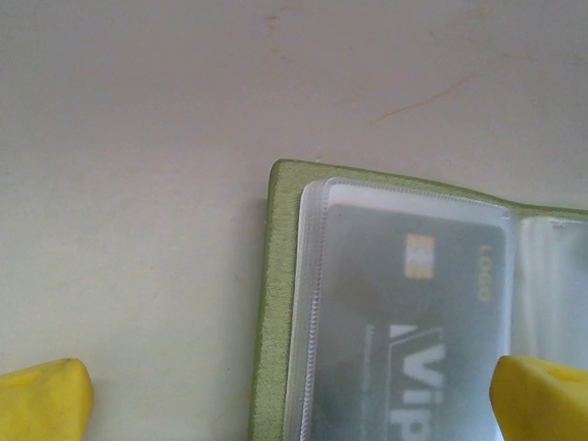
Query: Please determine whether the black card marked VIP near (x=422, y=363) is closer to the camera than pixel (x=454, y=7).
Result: Yes.
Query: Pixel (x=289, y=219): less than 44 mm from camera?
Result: No.
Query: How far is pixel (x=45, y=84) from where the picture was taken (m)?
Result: 0.106 m.
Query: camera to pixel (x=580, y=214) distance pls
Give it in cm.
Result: 12.3 cm.
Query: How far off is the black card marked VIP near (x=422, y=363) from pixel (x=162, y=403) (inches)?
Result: 2.7 in.
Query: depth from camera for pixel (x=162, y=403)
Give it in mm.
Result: 102 mm.
